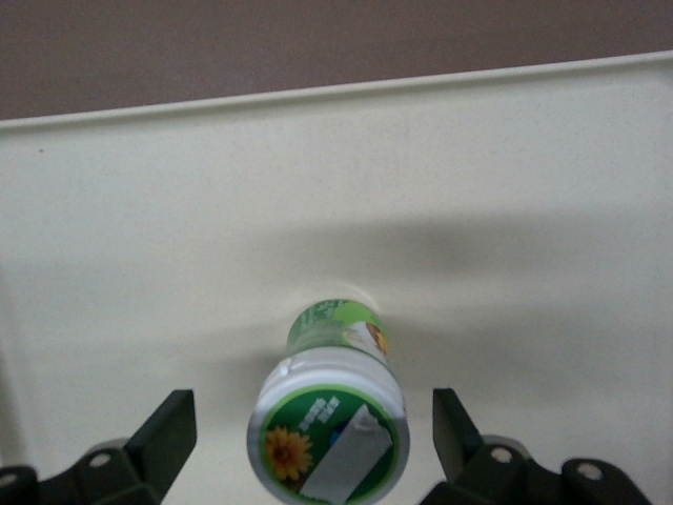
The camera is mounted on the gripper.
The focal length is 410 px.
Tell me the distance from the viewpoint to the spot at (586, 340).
212 millimeters
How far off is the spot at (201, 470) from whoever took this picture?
232 millimeters
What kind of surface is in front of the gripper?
A plain white surface with a raised edge
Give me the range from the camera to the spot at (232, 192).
203 millimeters
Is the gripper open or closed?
The gripper is open.
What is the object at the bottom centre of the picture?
A white and green plastic bottle
